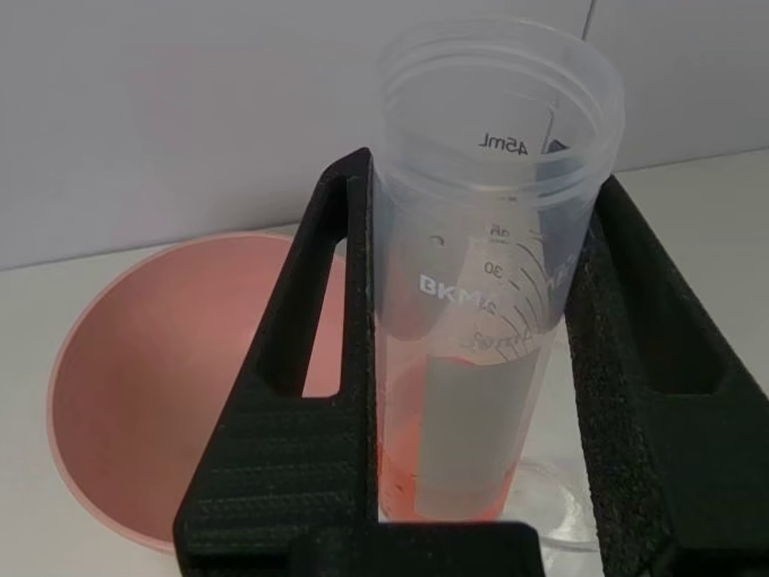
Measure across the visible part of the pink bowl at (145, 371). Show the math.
True size ≈ 13.0 cm
Opposite edges: (91, 513), (198, 240)
Size in the image = √((198 − 91)² + (513 − 240)²) = 293 px
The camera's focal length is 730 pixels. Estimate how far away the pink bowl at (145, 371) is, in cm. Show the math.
Depth = focal length × true size / size in the image = 730 × 13.0 / 293 = 32.4 cm
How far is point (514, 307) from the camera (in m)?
0.11
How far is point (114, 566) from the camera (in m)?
0.33
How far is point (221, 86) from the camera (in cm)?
37.6
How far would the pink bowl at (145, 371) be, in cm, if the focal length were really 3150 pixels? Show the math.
Depth = focal length × true size / size in the image = 3150 × 13.0 / 293 = 139.8 cm
